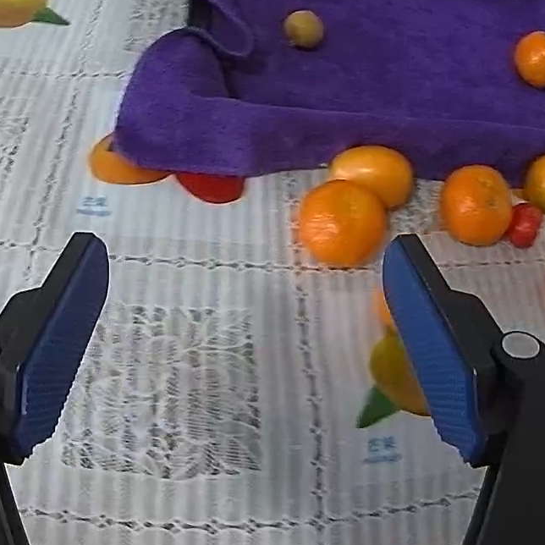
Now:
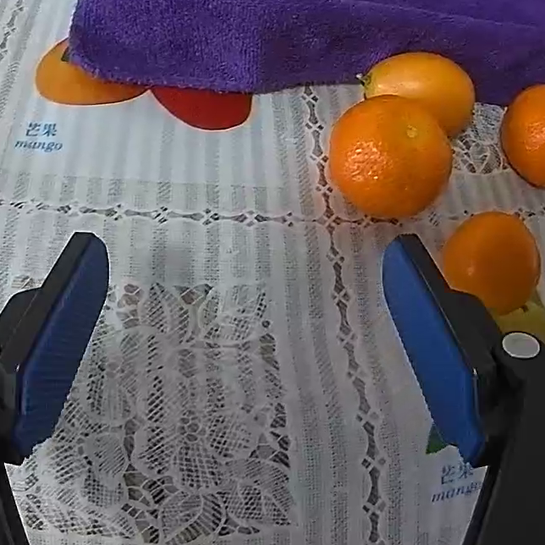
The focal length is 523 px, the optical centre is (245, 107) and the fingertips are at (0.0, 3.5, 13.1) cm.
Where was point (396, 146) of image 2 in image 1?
[340, 217]
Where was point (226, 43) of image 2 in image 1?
[226, 142]
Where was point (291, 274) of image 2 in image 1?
[268, 304]
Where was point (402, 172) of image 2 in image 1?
[344, 235]
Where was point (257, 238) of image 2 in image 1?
[246, 279]
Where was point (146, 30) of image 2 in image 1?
[169, 132]
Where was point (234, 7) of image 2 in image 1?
[231, 118]
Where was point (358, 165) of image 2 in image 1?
[314, 229]
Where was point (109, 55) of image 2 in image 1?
[143, 149]
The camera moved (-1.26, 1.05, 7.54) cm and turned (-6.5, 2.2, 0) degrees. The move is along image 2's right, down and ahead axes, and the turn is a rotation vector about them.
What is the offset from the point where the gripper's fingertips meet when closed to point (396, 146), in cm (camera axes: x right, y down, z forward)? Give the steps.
Match in image 1: (340, 217)
Lens distortion: small
Without the rotation = (340, 217) rotated by (6.5, -2.2, 0) degrees = (318, 156)
Parallax in x = 318 - 396 = -78 px
Pixels from centre = 318 - 245 = 73 px
Depth = (focal length · move right - pixels from centre · move ahead) / parallax = (523 · (-1.26) - 73 · 7.54) / (-78) = (-658.98 - 550.42) / (-78) = -1209.4 / (-78) = 15.5 cm
Right of the camera = (x - centre x) · depth / focal length = (396 - 245) · 15.5 / 523 = 4.5 cm
Down from the camera = (y - centre y) · depth / focal length = (146 - 107) · 15.5 / 523 = 1.2 cm
Offset = (right, down, depth) - fingertips = (4.5, 1.2, 15.5) - (0.0, 3.5, 13.1) = (4.5, -2.3, 2.4) cm
Would closing now pinch that exact spot? no
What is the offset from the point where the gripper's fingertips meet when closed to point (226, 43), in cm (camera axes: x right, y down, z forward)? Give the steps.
Match in image 1: (226, 142)
Lens distortion: small
Without the rotation = (226, 142) rotated by (6.5, -2.2, 0) degrees = (206, 83)
Parallax in y = 83 - 43 = 40 px
Pixels from centre = 83 - 107 = -24 px
Depth = (focal length · move down - pixels from centre · move ahead) / parallax = (523 · 1.05 - (-24) · 7.54) / 40 = (549.15 - (-180.96)) / 40 = 730.11 / 40 = 18.3 cm
Right of the camera = (x - centre x) · depth / focal length = (226 - 245) · 18.3 / 523 = -0.7 cm
Down from the camera = (y - centre y) · depth / focal length = (43 - 107) · 18.3 / 523 = -2.2 cm
Offset = (right, down, depth) - fingertips = (-0.7, -2.2, 18.3) - (0.0, 3.5, 13.1) = (-0.7, -5.7, 5.2) cm
Would closing now pinch that exact spot? no
